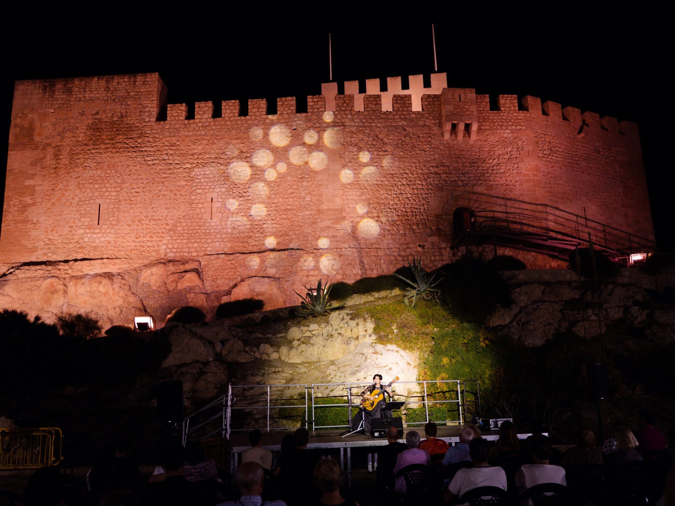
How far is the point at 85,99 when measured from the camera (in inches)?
674

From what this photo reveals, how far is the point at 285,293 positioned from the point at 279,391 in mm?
5323

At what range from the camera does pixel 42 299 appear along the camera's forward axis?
15038mm

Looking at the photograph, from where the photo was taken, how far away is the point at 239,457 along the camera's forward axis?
20.4 feet

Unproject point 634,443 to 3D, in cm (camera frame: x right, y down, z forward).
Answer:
(222, 142, 430)

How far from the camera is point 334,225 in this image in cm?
1574

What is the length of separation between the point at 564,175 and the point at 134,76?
42.6 feet

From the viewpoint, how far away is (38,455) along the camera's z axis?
21.6 ft

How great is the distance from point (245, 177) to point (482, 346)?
864 centimetres

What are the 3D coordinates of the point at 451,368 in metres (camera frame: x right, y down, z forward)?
(2.02, 2.05, 10.19)

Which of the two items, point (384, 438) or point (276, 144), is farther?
point (276, 144)

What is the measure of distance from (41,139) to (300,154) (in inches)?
303

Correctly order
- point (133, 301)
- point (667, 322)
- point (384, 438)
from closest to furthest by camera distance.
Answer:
point (384, 438), point (667, 322), point (133, 301)

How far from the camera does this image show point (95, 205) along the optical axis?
1643 centimetres

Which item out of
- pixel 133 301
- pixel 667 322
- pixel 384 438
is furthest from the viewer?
pixel 133 301

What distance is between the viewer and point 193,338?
1109cm

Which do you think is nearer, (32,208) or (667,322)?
(667,322)

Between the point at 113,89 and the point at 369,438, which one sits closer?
the point at 369,438

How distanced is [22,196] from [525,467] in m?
16.8

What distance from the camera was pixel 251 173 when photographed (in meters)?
16.3

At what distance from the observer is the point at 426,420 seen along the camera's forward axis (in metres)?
8.68

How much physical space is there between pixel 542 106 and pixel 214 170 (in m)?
9.96

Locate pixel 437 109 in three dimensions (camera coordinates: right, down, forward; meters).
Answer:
(2.89, -4.15, 16.68)
